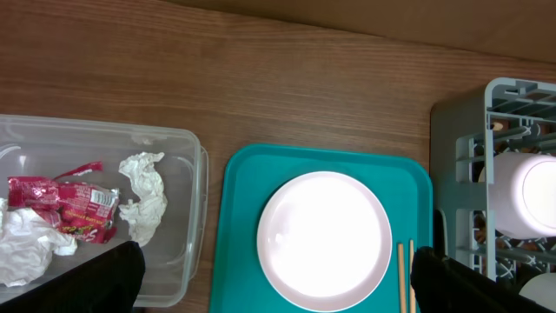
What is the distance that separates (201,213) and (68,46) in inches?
12.80

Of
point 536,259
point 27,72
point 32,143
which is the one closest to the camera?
point 536,259

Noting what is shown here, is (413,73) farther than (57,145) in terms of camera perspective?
Yes

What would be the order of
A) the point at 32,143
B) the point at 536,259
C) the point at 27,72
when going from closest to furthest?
the point at 536,259 → the point at 32,143 → the point at 27,72

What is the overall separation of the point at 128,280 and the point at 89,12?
0.500 meters

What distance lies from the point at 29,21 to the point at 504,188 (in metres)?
0.703

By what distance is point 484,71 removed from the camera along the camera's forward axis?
18.39 inches

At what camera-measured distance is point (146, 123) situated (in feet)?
1.355

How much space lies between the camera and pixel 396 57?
45.9cm

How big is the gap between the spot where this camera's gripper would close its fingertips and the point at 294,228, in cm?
31.2

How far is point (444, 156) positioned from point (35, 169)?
1.885 ft

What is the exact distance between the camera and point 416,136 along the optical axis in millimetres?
441

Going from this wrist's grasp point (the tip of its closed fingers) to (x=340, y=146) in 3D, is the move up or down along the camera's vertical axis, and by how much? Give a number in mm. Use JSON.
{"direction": "up", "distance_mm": 50}

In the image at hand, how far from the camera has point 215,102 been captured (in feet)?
1.396

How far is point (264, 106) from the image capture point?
0.430m

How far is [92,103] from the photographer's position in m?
0.412

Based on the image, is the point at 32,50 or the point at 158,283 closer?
the point at 158,283

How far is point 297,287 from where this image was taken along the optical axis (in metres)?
0.385

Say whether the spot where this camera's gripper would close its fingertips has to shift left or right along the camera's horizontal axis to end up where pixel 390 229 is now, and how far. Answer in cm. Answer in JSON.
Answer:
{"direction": "right", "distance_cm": 15.5}

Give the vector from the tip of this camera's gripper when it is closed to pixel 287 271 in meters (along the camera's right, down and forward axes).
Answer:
(0.013, 0.124, 0.293)

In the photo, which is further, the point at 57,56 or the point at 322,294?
the point at 57,56

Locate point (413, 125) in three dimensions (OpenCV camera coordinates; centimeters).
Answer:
(21.2, -5.0, 44.4)

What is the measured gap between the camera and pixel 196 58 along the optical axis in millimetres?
434

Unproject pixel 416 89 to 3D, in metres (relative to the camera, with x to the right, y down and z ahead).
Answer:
(0.222, -0.108, 0.453)

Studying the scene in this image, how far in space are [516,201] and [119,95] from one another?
0.547 metres

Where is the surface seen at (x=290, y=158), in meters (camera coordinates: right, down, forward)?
(0.018, 0.002, 0.418)

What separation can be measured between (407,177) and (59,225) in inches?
18.95
